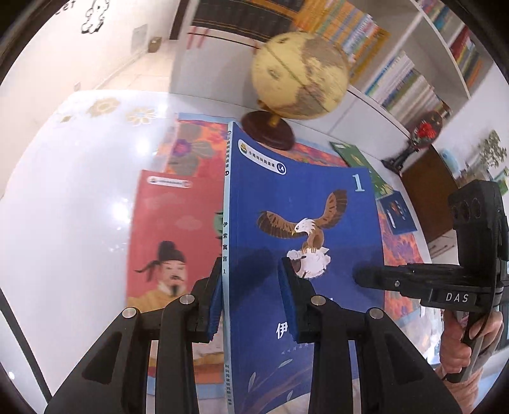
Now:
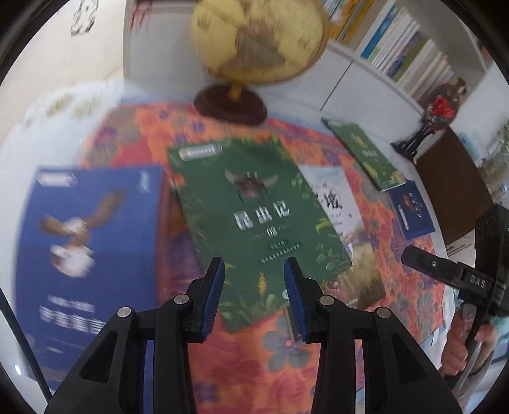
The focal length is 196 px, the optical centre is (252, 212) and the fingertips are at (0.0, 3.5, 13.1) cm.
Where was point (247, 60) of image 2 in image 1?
[301, 108]
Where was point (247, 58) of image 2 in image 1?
[301, 107]
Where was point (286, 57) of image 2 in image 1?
[327, 108]
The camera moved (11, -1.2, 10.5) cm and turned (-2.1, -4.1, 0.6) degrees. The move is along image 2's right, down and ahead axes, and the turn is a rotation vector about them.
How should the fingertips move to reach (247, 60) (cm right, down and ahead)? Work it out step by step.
In image 1: (301, 108)
Lens distortion: too large to triangulate
Depth by eye ≈ 18.3 cm
Right of the camera ≈ -0.7 cm
Down from the camera ≈ -18.1 cm
Offset = (right, down, depth) − fingertips = (-0.7, -18.1, 18.3) − (0.0, 3.5, 13.1) = (-0.7, -21.6, 5.2) cm
Between the fingers? no
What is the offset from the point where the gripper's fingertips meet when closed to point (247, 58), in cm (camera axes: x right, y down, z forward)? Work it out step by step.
In image 1: (301, 107)
Lens distortion: too large to triangulate
Depth by eye ≈ 17.7 cm
Right of the camera ≈ -0.6 cm
Down from the camera ≈ -18.1 cm
Offset = (right, down, depth) − fingertips = (-0.6, -18.1, 17.7) − (0.0, 3.5, 13.1) = (-0.6, -21.6, 4.6) cm
Between the fingers? no
